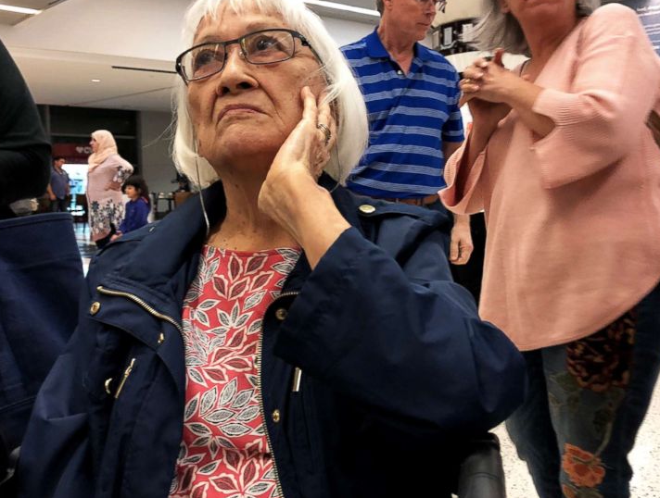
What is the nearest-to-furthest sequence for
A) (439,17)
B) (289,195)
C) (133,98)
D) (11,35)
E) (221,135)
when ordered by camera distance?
1. (289,195)
2. (221,135)
3. (439,17)
4. (11,35)
5. (133,98)

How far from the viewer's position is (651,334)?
117 centimetres

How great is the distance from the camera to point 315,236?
808 millimetres

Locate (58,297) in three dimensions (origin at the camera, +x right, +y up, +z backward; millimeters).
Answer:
(-512, -92, -1207)

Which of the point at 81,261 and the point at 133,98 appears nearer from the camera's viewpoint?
the point at 81,261

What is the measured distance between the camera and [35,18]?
10.7 m

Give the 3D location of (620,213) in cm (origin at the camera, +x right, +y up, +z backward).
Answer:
(54, 7, -116)

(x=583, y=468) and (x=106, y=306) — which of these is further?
(x=583, y=468)

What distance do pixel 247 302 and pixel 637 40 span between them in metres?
0.86

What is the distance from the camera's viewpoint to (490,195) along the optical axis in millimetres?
1445

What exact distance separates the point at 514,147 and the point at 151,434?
2.92 feet

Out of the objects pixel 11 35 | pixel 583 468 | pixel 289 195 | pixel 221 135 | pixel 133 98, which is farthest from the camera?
pixel 133 98

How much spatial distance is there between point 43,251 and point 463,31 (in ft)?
6.68

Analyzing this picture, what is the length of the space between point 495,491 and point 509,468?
71.8 inches

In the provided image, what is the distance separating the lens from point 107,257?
1.07 metres

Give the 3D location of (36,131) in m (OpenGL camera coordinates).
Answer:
(-0.61, 0.24, -1.34)

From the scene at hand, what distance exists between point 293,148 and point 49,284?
0.59 meters

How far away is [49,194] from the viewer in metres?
9.40

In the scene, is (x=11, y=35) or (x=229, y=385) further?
(x=11, y=35)

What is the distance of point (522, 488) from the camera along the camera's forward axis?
87.3 inches

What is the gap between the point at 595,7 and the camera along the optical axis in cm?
132

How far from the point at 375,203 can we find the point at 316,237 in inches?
11.2

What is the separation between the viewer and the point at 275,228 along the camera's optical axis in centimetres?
108
